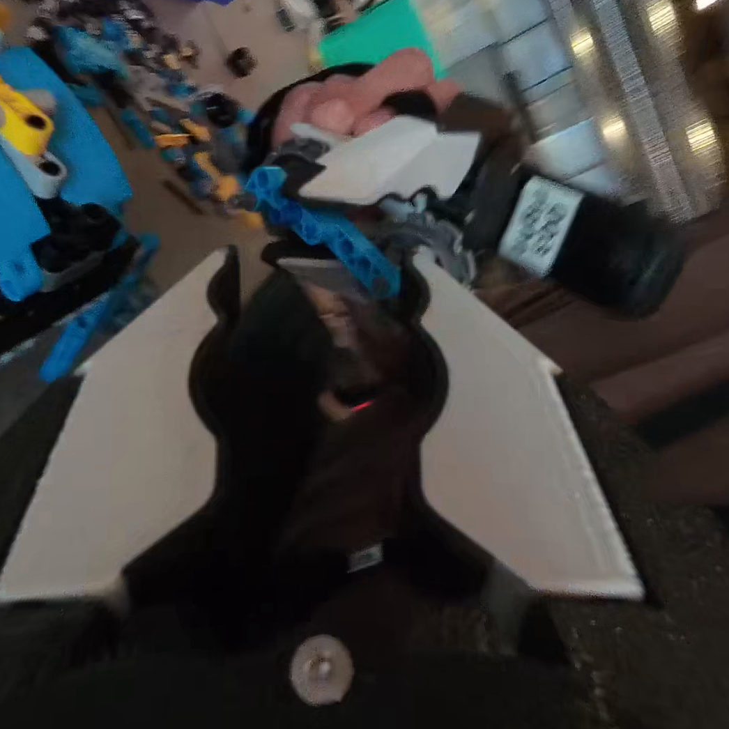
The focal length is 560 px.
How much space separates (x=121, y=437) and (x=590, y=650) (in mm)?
63

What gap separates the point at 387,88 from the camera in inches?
8.43

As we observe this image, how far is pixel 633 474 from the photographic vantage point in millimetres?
80

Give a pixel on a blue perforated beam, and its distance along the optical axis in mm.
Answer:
[323,227], 159 mm

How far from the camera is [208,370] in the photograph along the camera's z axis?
9.4cm

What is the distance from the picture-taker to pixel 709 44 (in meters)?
4.561

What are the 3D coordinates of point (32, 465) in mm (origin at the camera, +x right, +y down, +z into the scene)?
(-46, 13, 75)

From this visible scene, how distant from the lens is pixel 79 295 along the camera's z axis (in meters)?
0.163

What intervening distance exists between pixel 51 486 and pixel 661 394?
0.888 feet

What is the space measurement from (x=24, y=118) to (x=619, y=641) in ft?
0.510

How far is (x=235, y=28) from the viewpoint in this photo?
76.4 centimetres

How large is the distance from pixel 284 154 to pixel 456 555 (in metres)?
0.143

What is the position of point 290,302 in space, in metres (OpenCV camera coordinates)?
(-0.069, -0.059, 0.490)

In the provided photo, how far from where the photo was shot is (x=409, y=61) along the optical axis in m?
0.218

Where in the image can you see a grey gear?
(431, 242)

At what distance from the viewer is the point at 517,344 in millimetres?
102
